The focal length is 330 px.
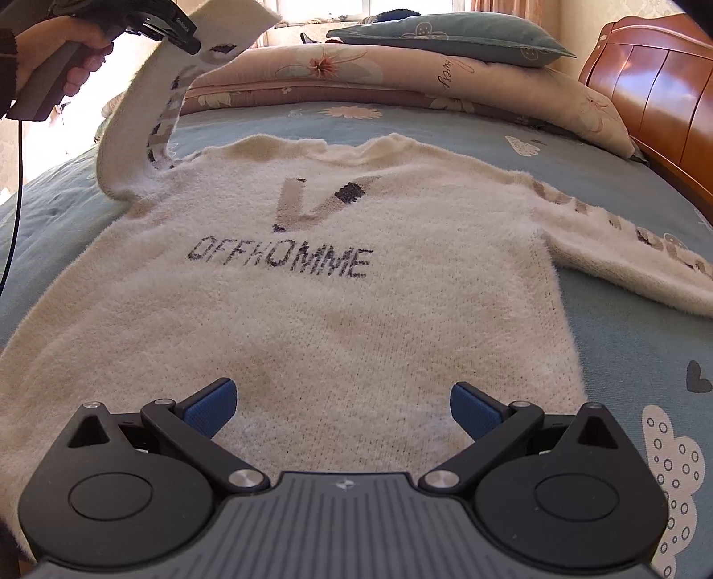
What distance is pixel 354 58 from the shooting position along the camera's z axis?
700 millimetres

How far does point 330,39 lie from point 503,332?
1.072m

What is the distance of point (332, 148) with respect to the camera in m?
0.439

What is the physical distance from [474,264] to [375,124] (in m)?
0.498

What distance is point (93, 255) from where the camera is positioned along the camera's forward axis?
257 mm

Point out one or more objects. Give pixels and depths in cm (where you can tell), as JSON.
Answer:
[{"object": "rolled floral quilt", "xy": [401, 84], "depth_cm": 72.1}, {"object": "wooden headboard", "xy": [659, 89]}, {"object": "bedsheet", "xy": [624, 338], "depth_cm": 18.7}]

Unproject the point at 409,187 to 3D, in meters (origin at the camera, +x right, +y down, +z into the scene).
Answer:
(0.066, -0.125, 0.328)

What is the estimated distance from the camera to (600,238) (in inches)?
10.37

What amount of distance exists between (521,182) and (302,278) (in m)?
0.302

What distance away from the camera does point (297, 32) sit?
1848mm

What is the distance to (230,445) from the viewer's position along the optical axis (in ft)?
0.468

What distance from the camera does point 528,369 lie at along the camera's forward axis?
16.3cm

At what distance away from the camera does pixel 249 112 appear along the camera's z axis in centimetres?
76.7

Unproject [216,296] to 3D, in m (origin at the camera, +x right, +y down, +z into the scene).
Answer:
(-0.089, -0.006, 0.217)

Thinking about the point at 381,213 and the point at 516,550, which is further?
the point at 381,213

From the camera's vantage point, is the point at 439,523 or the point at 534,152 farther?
the point at 534,152

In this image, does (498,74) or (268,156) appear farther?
(498,74)

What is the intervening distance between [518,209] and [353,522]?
0.319 metres
